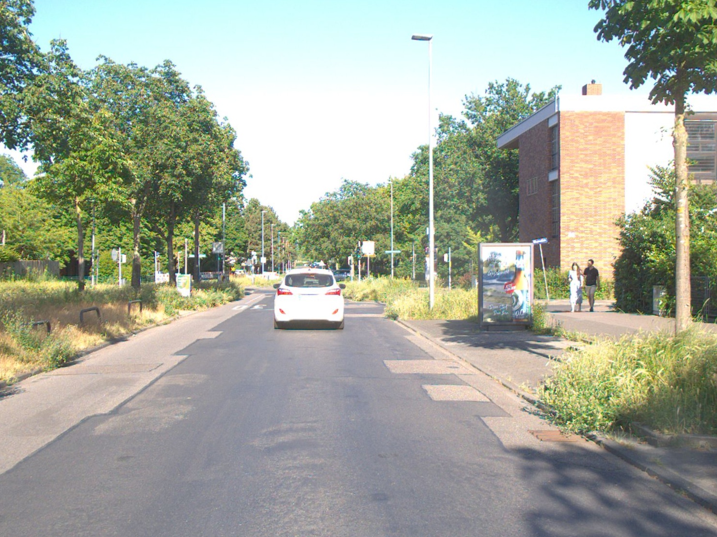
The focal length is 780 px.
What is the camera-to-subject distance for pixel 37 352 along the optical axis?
12.8 meters

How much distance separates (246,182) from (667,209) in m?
35.5

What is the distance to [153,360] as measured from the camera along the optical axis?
1328 cm

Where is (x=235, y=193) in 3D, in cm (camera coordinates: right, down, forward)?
(-688, -398, 4379)

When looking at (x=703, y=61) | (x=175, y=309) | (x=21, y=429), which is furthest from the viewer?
(x=175, y=309)

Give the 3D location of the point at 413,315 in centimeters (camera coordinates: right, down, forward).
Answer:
(167, 137, 2375)

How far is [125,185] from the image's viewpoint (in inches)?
1196

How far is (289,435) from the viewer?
7.42 meters

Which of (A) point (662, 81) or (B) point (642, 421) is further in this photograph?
(A) point (662, 81)

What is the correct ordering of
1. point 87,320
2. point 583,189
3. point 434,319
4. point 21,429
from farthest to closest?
point 583,189
point 434,319
point 87,320
point 21,429

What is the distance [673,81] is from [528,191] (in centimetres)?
3995

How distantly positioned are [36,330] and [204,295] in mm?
22068

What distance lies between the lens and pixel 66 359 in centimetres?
1287

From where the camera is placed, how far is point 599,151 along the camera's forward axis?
42336 mm

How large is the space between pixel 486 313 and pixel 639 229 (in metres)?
6.64

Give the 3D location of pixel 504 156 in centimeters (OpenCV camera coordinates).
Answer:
(1103, -808, 5924)

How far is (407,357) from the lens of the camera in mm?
14033

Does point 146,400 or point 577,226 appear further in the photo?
point 577,226

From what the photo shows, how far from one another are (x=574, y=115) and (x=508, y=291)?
26.2m

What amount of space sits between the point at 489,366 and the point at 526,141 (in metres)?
37.9

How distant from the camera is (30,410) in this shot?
349 inches

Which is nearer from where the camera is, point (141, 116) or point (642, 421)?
point (642, 421)

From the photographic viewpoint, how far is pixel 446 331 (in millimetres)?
18739
